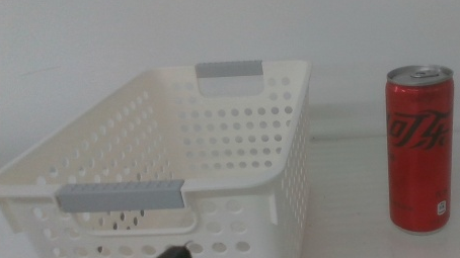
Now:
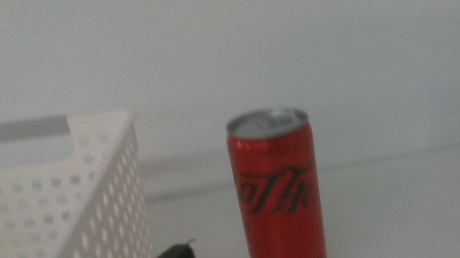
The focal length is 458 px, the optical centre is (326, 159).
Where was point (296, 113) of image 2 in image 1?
[442, 69]
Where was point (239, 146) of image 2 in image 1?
[395, 90]
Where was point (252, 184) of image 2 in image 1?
[402, 122]
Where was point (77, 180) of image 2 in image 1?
[262, 112]
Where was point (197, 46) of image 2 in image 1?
[356, 13]
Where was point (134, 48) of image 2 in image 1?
[307, 12]
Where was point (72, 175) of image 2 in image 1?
[259, 107]
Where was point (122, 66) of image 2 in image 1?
[296, 27]
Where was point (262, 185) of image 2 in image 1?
[410, 123]
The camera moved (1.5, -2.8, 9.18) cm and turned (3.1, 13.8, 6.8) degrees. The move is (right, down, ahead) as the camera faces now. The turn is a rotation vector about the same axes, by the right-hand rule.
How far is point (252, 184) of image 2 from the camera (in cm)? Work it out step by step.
Same point in image 1: (402, 122)
Lens distortion: small
With the camera's turn undone = (402, 122) rotated by (-3.1, -13.8, -6.8) degrees = (288, 145)
Disparity in y = 145 - 184 = -39 px
Pixels from centre = 145 - 159 = -14 px
Depth = (focal length × move down - pixels from centre × move ahead) / disparity = (458 × (-2.8) - (-14) × 9.18) / (-39) = (-1282.4 - (-128.52)) / (-39) = -1153.88 / (-39) = 29.6 cm
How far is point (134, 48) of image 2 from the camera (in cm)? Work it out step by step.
Same point in image 1: (307, 12)
Lens distortion: small
With the camera's turn undone = (307, 12) rotated by (-3.1, -13.8, -6.8) degrees = (178, 43)
Disparity in x = 178 - 134 = 44 px
Pixels from centre = 178 - 326 = -148 px
Depth = (focal length × move right - pixels from centre × move ahead) / disparity = (458 × 1.5 - (-148) × 9.18) / 44 = (687 - (-1358.64)) / 44 = 2045.64 / 44 = 46.5 cm
